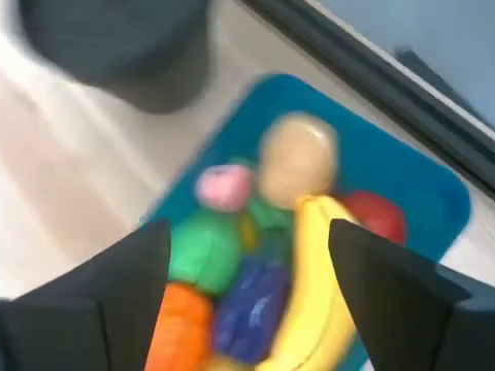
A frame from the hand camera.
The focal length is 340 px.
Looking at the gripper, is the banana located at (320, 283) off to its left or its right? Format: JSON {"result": "right"}
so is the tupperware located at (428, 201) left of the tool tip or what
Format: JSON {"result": false}
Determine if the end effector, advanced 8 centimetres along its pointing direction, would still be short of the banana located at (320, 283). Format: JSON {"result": false}
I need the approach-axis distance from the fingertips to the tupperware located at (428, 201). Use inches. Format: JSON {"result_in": 2.6}
